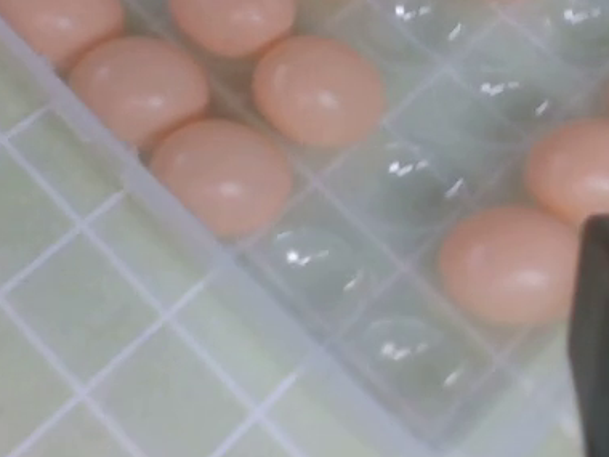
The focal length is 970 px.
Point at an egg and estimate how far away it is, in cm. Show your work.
Position in the image: (507, 263)
Edge pixels: (499, 325), (514, 205)
Size in pixels = √((514 - 499)² + (325 - 205)²) = 121 px
Physical size ≈ 4.3 cm
Depth = focal length × physical size / size in pixels = 970 × 4.3 / 121 = 34.5 cm
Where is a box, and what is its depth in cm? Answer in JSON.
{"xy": [338, 258], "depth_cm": 36.8}
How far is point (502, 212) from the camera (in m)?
0.35
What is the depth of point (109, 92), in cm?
34.8
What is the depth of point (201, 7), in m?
0.37
